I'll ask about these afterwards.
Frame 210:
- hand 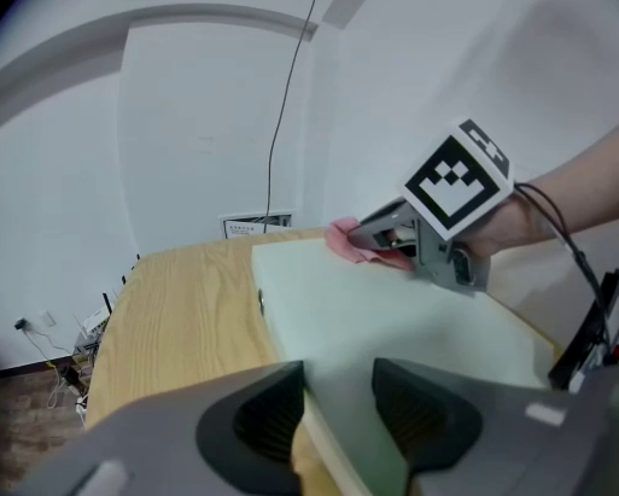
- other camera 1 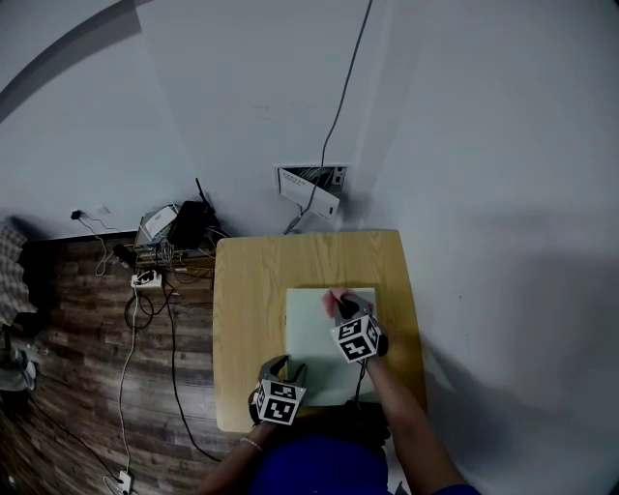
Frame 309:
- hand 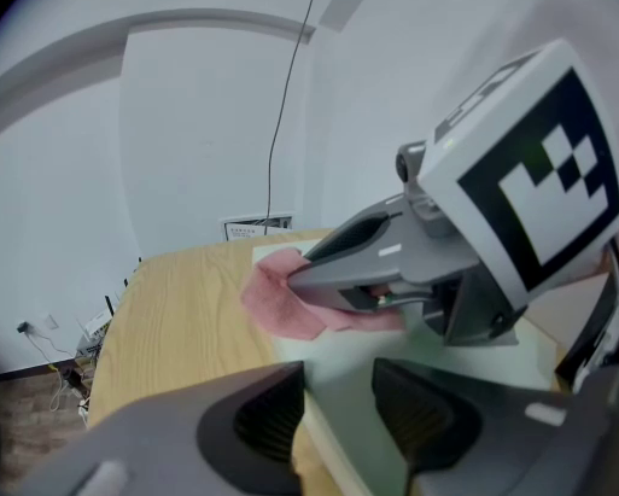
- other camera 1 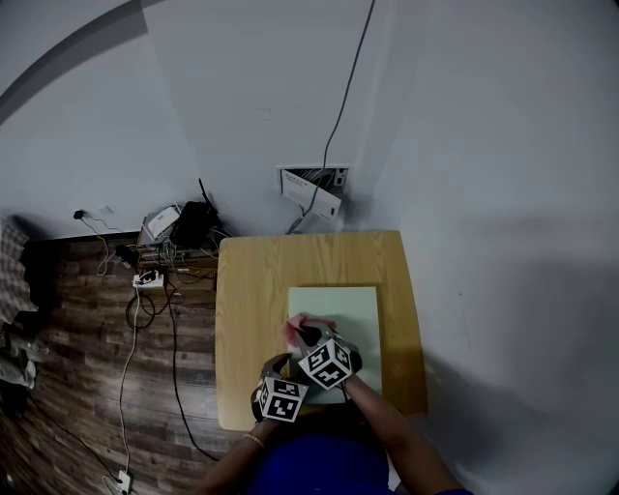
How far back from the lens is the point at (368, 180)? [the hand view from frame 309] Estimated at 21.2 inches.
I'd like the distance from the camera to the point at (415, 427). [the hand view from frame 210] Depth: 1.7 inches.
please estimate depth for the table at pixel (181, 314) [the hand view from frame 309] That's 8.4 inches.
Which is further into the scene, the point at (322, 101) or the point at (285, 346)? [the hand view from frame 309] The point at (322, 101) is further.
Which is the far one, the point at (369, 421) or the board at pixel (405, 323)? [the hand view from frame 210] Farther: the board at pixel (405, 323)
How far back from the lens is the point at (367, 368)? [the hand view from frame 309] About 4.0 inches.
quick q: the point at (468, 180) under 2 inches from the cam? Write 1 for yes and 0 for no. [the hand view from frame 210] 0
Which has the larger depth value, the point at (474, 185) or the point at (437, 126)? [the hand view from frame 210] It would be the point at (437, 126).
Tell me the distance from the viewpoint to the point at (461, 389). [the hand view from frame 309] 1.2 inches or so.
